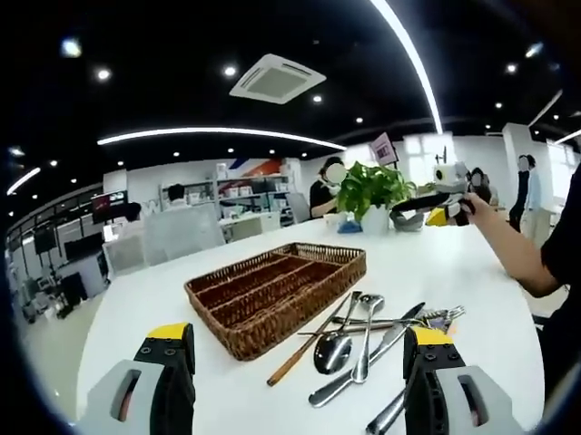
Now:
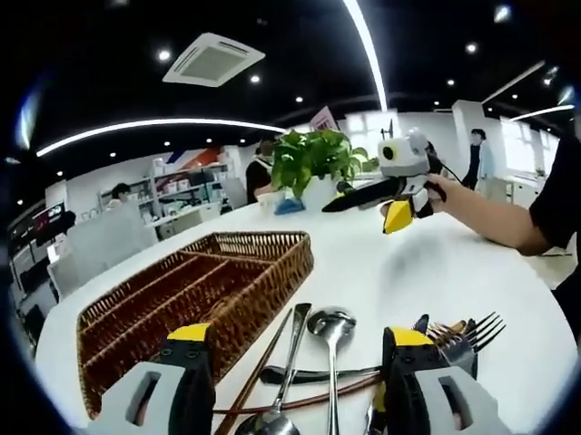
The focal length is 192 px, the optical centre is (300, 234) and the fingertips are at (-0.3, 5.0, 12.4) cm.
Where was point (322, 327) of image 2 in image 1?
[367, 300]
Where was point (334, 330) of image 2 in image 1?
[374, 301]
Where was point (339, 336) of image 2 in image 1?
[377, 304]
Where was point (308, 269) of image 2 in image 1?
[362, 274]
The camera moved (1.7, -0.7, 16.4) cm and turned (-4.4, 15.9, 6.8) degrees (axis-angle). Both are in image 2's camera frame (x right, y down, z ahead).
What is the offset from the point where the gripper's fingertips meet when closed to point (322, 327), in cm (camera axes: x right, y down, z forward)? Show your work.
In image 1: (367, 300)
Lens distortion: small
With the camera's turn undone = (367, 300) rotated by (4.4, -15.9, -6.8) degrees = (316, 276)
Disparity in y = 276 − 327 = -51 px
Pixels from centre = 276 − 234 = 42 px
Depth = (focal length × move down − pixels from centre × move ahead) ÷ disparity = (192 × (-0.7) − 42 × 16.4) ÷ (-51) = (-134.4 − 688.8) ÷ (-51) = -823.2 ÷ (-51) = 16.1 cm
Right of the camera ≈ 2.0 cm
Down from the camera ≈ 8.5 cm
Offset = (right, down, depth) − fingertips = (2.0, 8.5, 16.1) − (-0.3, 5.0, 12.4) = (2.3, 3.5, 3.7) cm
Between the fingers? no
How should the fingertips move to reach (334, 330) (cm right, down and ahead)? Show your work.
In image 1: (374, 301)
Lens distortion: small
With the camera's turn undone = (374, 301) rotated by (4.4, -15.9, -6.8) degrees = (322, 276)
Disparity in y = 276 − 330 = -54 px
Pixels from centre = 276 − 234 = 42 px
Depth = (focal length × move down − pixels from centre × move ahead) ÷ disparity = (192 × (-0.7) − 42 × 16.4) ÷ (-54) = (-134.4 − 688.8) ÷ (-54) = -823.2 ÷ (-54) = 15.2 cm
Right of the camera ≈ 3.0 cm
Down from the camera ≈ 8.4 cm
Offset = (right, down, depth) − fingertips = (3.0, 8.4, 15.2) − (-0.3, 5.0, 12.4) = (3.3, 3.4, 2.8) cm
Between the fingers? no
